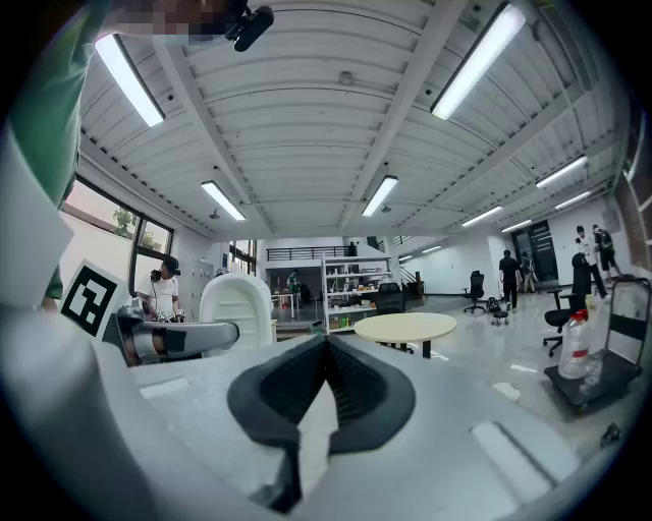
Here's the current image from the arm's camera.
Q: distance from the surface at <223, 244> to the surface at <460, 294>? A rough figure will do. Don't use digits.
A: twenty-nine feet
Q: Please report the distance between the lens and the surface at <359, 176>. A rough figure will do. Don't use digits.
A: eight feet
Q: Estimate depth: the surface at <460, 294>. A rough figure will do. Don't use digits.
A: fifteen feet
Q: How far does the surface at <420, 152> lie from the point of view of this shot? A rough figure will do. Don't use digits.
A: six feet
